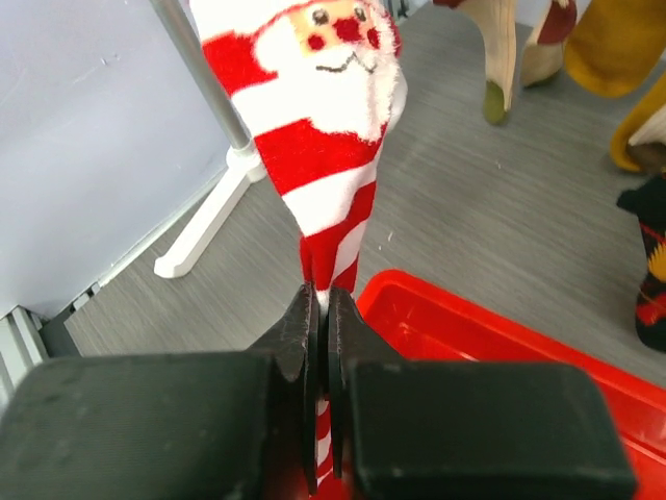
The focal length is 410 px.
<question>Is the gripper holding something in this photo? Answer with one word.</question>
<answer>Yes</answer>
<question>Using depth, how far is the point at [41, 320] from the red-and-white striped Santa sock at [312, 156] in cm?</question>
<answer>59.8 centimetres</answer>
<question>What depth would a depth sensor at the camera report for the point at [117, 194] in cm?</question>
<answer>53.3 centimetres</answer>
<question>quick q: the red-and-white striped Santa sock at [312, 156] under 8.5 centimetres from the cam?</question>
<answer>No</answer>
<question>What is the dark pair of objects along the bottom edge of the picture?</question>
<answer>The gripper's jaws</answer>
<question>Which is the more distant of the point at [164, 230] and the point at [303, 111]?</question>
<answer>The point at [164, 230]</answer>
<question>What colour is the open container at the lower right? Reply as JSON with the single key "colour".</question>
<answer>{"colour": "red"}</answer>
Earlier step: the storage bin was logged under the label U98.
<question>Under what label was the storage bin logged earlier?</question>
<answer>The storage bin was logged under the label U98.</answer>
